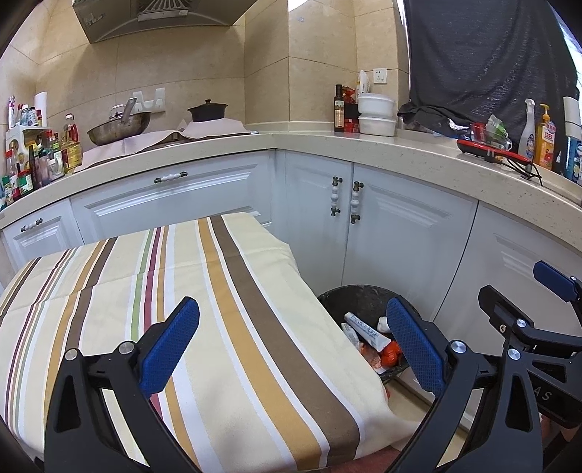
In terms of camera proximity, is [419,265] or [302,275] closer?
[419,265]

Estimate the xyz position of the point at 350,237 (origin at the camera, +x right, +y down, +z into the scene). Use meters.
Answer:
(0.177, 0.002, 0.669)

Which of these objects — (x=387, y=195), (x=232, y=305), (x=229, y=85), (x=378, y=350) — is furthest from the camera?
(x=229, y=85)

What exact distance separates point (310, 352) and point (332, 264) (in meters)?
0.576

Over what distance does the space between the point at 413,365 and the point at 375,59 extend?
1.309 m

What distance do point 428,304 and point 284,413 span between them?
0.480 m

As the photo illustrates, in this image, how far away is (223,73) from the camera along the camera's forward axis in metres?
1.062

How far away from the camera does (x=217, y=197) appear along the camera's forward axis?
0.811 meters

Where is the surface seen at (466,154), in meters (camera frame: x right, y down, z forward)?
(0.556, -0.260, 0.537)

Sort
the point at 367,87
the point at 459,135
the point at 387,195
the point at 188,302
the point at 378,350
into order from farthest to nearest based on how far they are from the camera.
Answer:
1. the point at 367,87
2. the point at 459,135
3. the point at 387,195
4. the point at 378,350
5. the point at 188,302

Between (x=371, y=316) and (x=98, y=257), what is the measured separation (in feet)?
2.202

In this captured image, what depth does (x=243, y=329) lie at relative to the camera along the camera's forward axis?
0.247 meters

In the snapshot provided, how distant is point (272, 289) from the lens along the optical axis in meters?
0.310

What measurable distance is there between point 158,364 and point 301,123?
3.442 ft

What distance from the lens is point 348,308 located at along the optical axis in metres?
0.560

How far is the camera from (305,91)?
89.5 centimetres

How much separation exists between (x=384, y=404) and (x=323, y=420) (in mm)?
59

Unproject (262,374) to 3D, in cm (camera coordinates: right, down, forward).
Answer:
(-2.8, 13.4, 19.4)

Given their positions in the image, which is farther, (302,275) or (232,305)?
(302,275)

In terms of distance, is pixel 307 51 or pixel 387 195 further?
pixel 307 51

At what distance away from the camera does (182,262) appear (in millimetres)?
371

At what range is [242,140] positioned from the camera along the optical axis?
75.9 centimetres

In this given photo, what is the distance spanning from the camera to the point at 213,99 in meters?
1.112
